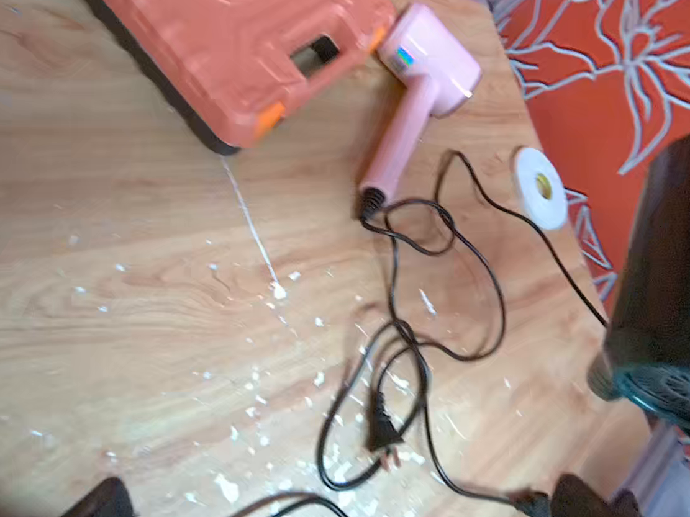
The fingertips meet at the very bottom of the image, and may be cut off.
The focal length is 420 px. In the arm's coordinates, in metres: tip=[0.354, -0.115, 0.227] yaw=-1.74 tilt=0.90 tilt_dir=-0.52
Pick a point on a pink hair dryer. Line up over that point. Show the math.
Pink hair dryer: pixel (423, 53)
Spot straight below the gripper: (211, 450)
Error right in the image ≈ 0.173 m
Error up in the image ≈ 0.350 m
Image right, in the arm's axes = (cos(yaw), sin(yaw)) = (cos(-1.74), sin(-1.74)) = (-0.168, -0.986)
Image up, in the arm's axes = (-sin(yaw), cos(yaw)) = (0.986, -0.168)
Move = error right × image right + error up × image up = 0.173 × (-0.168, -0.986) + 0.350 × (0.986, -0.168) = (0.316, -0.229) m
Target = tip + move = (0.354, -0.115) + (0.316, -0.229) = (0.670, -0.344) m
Length of the move = √(0.316² + (-0.229)²) = 0.390 m
Already lined up (within 0.02 m)? 0.390 ≥ 0.02, so no
